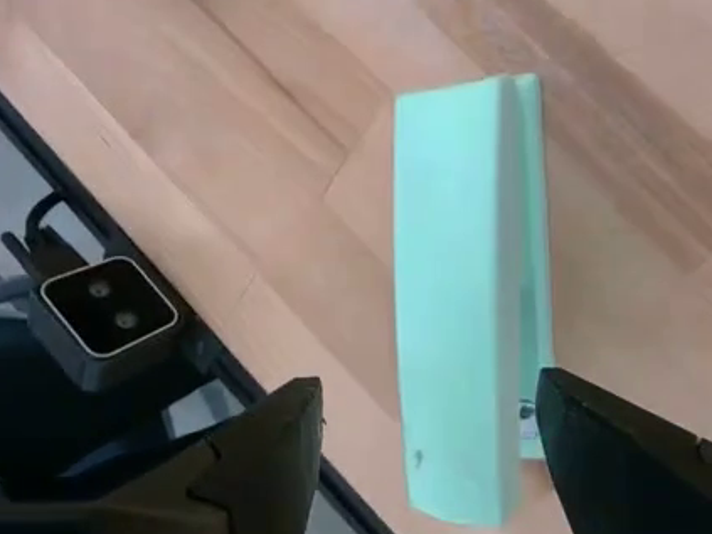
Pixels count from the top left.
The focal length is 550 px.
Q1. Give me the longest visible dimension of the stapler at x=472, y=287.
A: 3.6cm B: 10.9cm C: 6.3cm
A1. B: 10.9cm

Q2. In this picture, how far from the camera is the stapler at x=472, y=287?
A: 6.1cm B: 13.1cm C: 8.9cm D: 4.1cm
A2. B: 13.1cm

